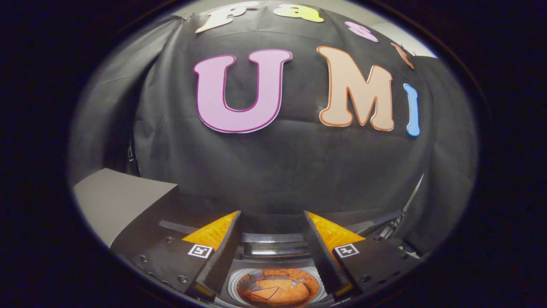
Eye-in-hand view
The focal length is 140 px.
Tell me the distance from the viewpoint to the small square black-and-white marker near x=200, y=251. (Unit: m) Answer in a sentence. Measured from the camera, the small square black-and-white marker near x=200, y=251 is 0.056 m away.
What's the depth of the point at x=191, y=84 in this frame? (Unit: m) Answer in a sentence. The distance between the lens and the point at x=191, y=84 is 0.302 m.
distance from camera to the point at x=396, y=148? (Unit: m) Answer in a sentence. Along the camera's viewing axis, the point at x=396, y=148 is 0.378 m out.
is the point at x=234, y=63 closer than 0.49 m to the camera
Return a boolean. true
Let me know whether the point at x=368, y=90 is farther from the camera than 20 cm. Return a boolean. true
